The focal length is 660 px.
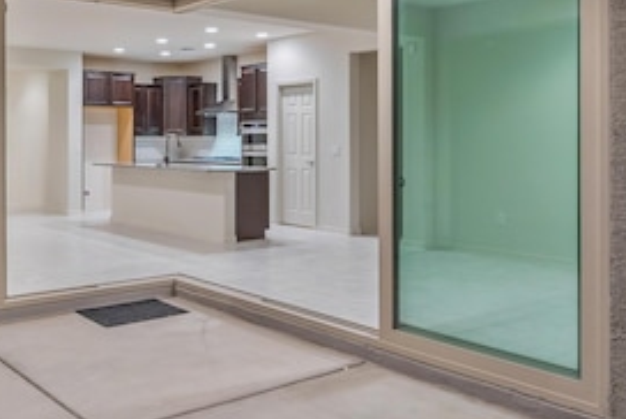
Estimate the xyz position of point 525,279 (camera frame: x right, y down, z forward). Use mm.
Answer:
(959, 303, 3494)

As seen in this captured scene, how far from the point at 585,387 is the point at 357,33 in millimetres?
5718

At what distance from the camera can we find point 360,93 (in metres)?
8.61

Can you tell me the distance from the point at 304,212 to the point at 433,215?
5.49 m

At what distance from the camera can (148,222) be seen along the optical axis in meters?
8.52

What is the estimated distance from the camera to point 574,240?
3270 millimetres

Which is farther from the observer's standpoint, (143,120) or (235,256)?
(143,120)

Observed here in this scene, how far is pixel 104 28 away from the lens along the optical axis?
7.70 m

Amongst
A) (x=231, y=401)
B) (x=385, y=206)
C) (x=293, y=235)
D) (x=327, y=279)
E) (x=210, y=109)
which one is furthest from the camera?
(x=210, y=109)

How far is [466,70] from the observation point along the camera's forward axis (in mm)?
3635

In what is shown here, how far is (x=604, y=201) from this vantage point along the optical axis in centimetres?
309

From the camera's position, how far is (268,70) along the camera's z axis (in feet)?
31.1

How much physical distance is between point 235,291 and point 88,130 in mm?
7088

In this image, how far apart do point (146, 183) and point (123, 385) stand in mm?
5469

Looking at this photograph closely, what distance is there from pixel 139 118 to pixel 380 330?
8274mm

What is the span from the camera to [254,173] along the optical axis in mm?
7727

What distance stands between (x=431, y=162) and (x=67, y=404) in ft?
7.34

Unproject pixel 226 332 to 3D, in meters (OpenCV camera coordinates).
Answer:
(-0.58, 0.78, 4.37)

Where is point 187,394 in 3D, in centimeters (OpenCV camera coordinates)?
(-63, 89, 328)

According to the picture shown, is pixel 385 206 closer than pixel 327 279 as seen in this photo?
Yes

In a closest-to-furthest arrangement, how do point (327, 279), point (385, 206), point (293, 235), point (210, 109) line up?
point (385, 206) → point (327, 279) → point (293, 235) → point (210, 109)

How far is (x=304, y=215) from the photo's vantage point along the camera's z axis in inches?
364

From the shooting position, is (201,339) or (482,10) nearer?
(482,10)
